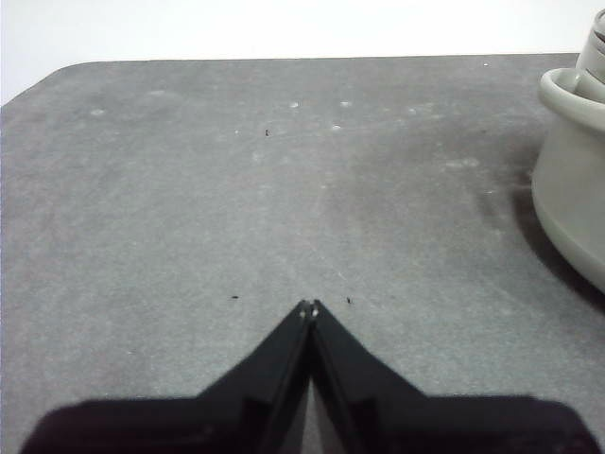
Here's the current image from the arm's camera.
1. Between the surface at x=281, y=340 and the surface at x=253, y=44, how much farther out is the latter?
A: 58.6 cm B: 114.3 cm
A
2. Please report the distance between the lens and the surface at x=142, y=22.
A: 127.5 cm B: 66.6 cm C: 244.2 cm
B
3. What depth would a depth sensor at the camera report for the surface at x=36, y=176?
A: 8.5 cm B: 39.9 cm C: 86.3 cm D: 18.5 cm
B
